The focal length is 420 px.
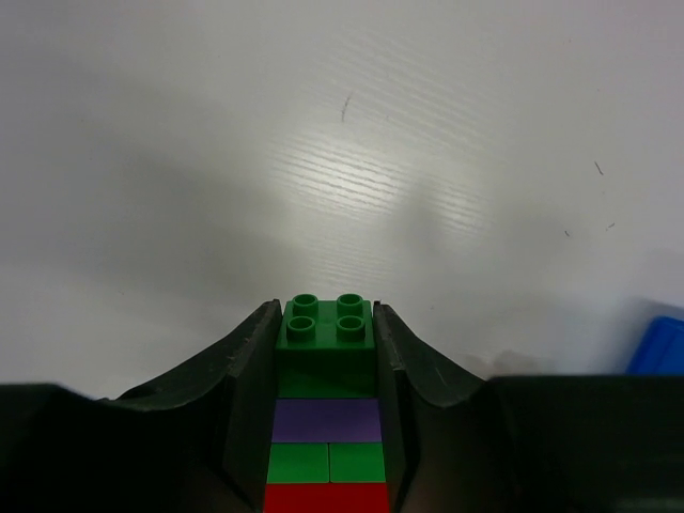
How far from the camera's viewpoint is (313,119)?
9.54 inches

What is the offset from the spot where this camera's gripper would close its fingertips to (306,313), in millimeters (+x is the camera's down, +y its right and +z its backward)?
(1, -7, 7)

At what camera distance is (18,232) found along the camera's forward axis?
0.726 feet

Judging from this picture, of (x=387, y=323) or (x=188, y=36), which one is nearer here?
(x=387, y=323)

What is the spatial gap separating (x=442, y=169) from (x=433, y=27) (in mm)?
84

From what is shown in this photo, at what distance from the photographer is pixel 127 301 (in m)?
0.247

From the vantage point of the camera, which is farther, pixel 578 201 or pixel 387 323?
pixel 578 201

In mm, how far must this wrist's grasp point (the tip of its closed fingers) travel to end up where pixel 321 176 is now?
124

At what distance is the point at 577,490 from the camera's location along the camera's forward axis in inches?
1.12

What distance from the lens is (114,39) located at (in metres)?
0.206

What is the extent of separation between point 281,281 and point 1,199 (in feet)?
0.505

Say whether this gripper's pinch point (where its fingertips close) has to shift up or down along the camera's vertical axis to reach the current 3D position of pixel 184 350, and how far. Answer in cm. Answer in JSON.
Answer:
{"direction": "down", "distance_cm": 4.1}

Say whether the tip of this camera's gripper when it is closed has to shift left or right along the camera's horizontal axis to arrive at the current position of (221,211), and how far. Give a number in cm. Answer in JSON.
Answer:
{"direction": "left", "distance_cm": 6.6}

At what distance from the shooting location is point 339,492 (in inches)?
5.96

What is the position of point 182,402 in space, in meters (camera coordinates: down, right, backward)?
(0.021, -0.024, -0.060)

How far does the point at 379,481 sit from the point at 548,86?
0.851ft

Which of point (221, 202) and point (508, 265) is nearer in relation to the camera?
point (221, 202)

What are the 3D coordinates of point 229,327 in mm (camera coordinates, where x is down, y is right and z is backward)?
(45, -75, -268)

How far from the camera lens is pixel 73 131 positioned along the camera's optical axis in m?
0.214

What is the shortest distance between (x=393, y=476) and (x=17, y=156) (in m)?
0.237

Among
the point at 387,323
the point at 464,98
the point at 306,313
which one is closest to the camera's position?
the point at 387,323

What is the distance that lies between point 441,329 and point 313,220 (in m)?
0.129

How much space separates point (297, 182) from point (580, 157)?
0.203 metres

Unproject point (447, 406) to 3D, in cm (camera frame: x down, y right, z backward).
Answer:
(1.6, 1.1, -4.4)

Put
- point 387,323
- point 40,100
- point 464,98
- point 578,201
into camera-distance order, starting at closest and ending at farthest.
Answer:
point 387,323, point 40,100, point 464,98, point 578,201

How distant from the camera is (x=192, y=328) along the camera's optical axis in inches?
10.30

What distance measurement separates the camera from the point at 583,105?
0.932 feet
